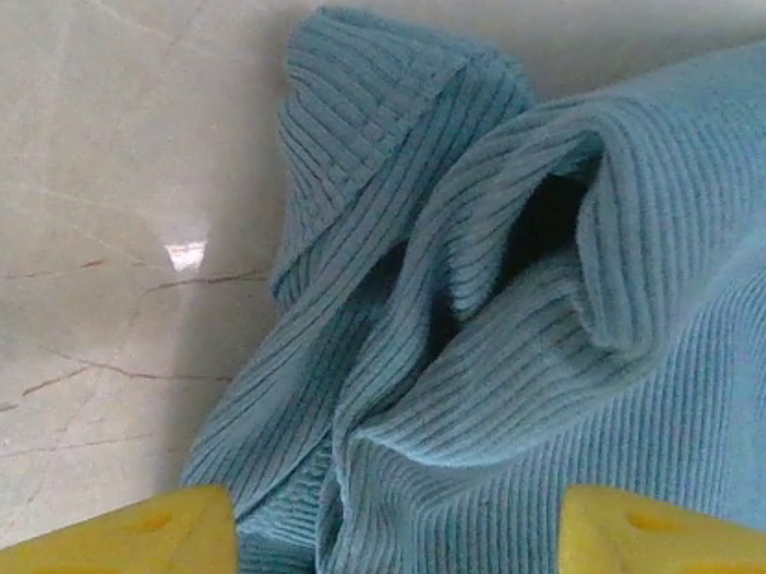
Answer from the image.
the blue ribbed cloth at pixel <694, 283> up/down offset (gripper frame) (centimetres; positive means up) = 3.1
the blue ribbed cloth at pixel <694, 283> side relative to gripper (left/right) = right
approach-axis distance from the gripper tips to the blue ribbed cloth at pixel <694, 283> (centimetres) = 0.7
